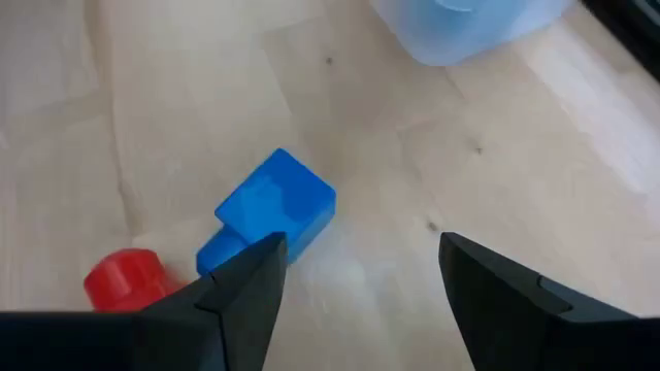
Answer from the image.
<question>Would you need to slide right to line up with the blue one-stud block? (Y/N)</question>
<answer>N</answer>
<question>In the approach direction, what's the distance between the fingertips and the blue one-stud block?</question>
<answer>2.1 cm</answer>
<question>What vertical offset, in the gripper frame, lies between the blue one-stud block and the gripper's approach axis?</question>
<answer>0.6 cm up</answer>
